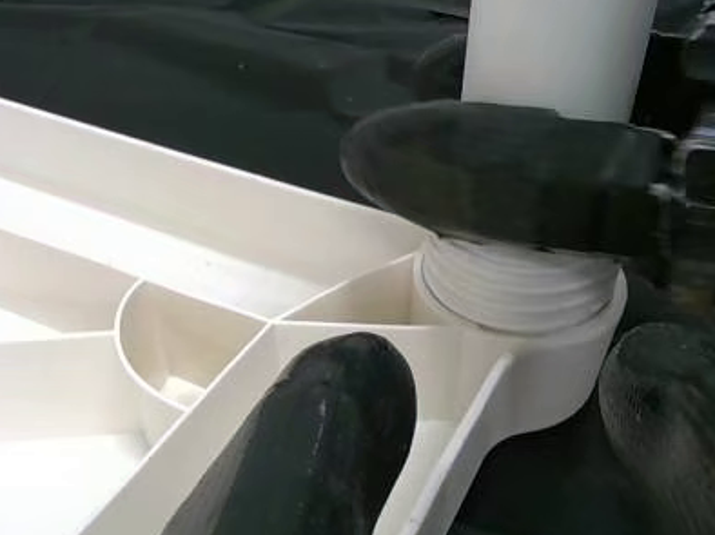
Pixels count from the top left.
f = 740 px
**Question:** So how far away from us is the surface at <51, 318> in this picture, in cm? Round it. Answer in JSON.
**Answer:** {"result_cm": 24}

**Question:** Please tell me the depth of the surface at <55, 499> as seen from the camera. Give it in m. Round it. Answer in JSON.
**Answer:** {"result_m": 0.19}

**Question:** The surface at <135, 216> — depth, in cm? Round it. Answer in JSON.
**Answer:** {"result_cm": 27}

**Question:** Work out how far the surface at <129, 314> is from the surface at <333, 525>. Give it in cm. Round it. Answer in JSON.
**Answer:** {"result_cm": 15}

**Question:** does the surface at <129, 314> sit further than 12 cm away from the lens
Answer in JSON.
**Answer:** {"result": true}

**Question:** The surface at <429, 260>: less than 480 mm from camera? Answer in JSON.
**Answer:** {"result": true}

